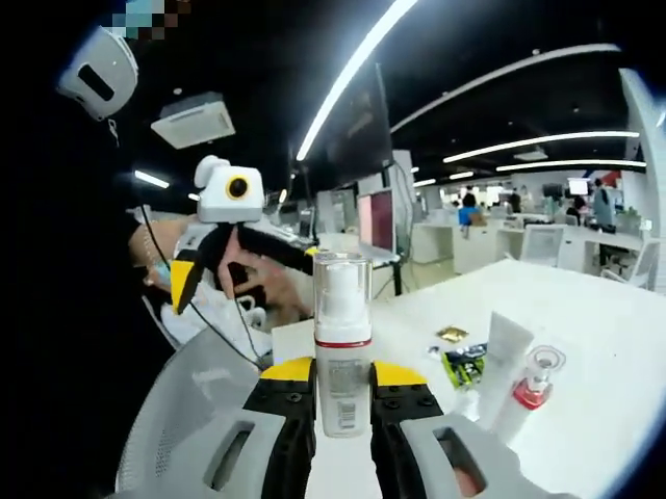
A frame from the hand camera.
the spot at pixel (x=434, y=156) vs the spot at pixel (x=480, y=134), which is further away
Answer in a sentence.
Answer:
It's the spot at pixel (x=434, y=156).
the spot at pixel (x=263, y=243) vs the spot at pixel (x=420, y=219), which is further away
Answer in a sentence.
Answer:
It's the spot at pixel (x=420, y=219).
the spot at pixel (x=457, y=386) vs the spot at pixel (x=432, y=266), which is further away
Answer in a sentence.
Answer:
It's the spot at pixel (x=432, y=266).
